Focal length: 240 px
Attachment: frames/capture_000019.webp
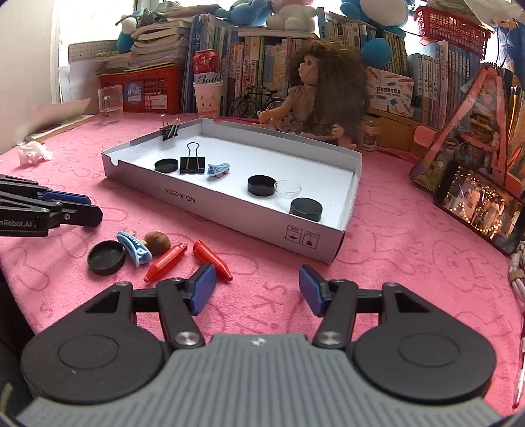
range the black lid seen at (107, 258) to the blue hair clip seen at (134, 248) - 3.0 cm.
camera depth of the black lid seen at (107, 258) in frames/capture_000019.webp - 16.8 cm.
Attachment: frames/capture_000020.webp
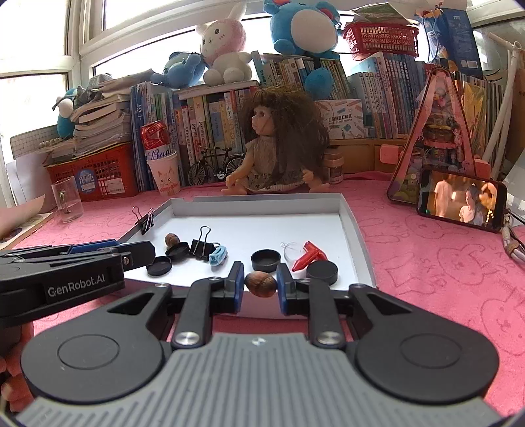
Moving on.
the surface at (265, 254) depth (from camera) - 28.3 cm.
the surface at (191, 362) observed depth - 4.6 cm.
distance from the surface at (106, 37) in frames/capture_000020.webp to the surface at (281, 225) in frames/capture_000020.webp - 95.9 cm.
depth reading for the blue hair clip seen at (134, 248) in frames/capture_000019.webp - 16.9 cm.
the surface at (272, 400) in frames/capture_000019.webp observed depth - 3.7 cm.
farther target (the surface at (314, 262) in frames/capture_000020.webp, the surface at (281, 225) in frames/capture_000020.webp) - The surface at (281, 225) in frames/capture_000020.webp.
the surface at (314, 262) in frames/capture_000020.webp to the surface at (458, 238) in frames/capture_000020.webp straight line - 22.6 cm.
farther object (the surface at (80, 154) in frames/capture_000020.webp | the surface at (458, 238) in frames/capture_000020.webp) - The surface at (80, 154) in frames/capture_000020.webp.
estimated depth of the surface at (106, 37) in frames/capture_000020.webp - 62.3 cm.
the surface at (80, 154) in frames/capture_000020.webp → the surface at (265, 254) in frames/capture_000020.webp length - 63.9 cm.
